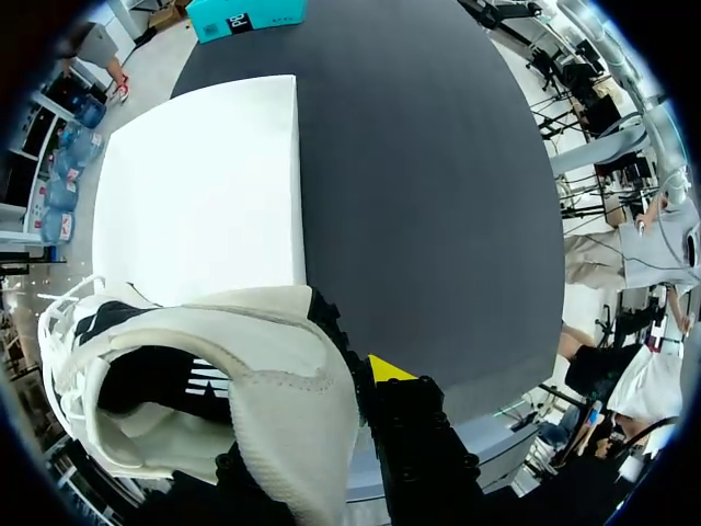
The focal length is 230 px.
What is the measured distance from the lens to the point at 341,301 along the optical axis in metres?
0.353

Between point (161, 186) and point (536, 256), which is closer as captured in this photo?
point (161, 186)

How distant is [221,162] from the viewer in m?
0.190

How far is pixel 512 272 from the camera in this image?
1.310 ft

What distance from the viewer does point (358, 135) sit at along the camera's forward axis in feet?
1.153

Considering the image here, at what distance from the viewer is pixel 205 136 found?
0.185 m

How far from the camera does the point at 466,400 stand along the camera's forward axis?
394mm

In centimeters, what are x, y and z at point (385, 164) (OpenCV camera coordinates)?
(6.1, -17.3, 35.8)

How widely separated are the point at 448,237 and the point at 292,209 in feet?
0.919

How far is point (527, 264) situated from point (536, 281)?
0.056 metres

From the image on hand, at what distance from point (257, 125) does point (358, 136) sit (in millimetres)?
208

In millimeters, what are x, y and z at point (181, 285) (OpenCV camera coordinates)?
(-168, 17, 188)

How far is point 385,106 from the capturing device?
357mm

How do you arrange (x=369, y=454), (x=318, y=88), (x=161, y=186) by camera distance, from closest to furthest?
(x=161, y=186) → (x=318, y=88) → (x=369, y=454)

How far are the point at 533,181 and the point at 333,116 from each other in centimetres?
49.7

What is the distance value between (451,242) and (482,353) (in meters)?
0.238

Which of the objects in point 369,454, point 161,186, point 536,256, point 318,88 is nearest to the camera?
point 161,186

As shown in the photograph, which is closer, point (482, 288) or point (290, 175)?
point (290, 175)

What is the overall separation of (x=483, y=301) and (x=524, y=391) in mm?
348

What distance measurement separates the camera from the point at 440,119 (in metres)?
0.372

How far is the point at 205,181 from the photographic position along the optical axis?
18.8cm

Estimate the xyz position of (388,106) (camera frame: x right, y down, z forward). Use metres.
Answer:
(0.075, -0.306, 0.358)

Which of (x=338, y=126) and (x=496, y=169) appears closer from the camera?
(x=338, y=126)
